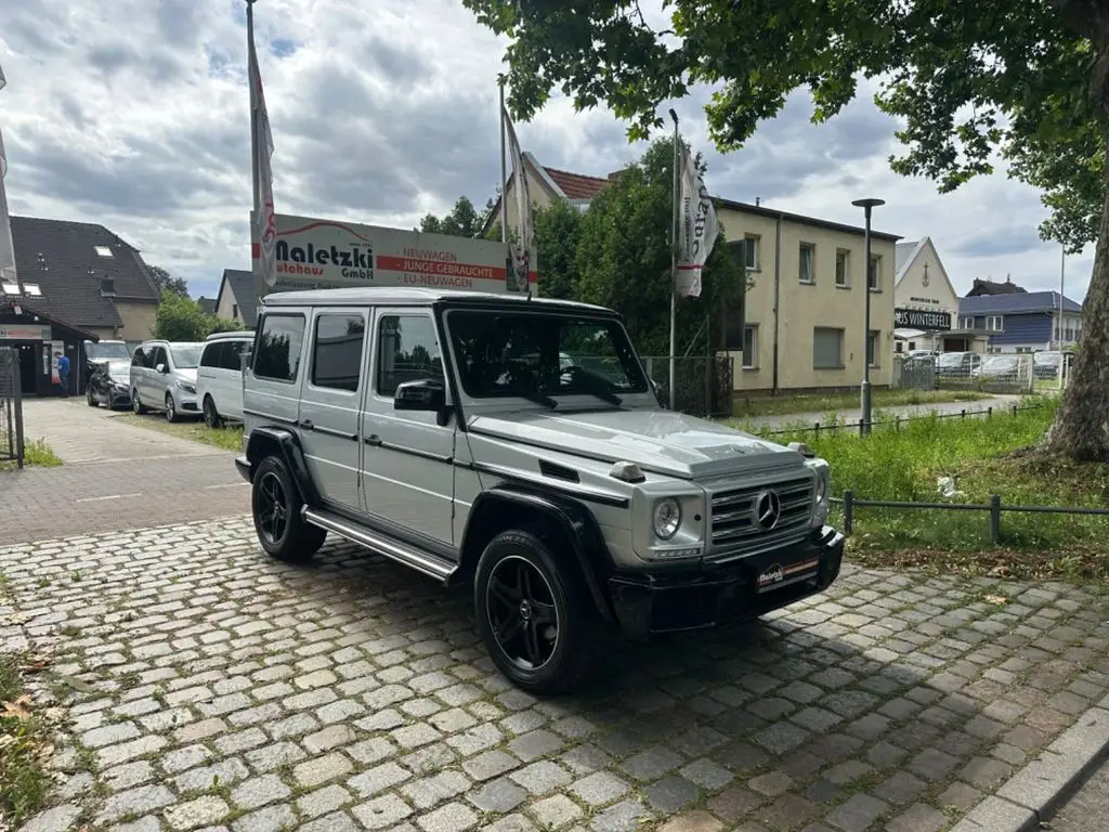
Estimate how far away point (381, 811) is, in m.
2.96
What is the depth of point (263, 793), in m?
3.09
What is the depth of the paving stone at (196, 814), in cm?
294.5
